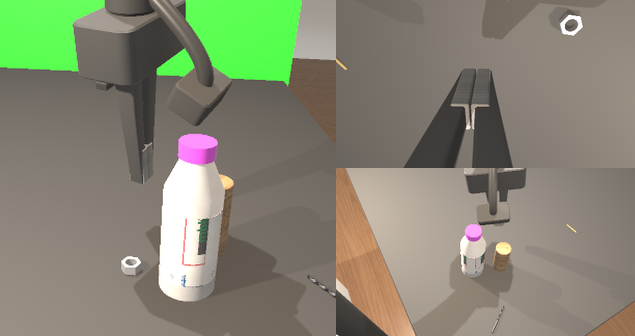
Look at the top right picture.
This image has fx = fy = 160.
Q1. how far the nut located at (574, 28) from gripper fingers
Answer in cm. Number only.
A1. 9.6

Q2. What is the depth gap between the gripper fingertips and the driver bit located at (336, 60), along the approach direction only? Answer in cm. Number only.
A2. 8.5

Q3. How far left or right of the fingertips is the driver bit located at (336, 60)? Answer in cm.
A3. left 19.0

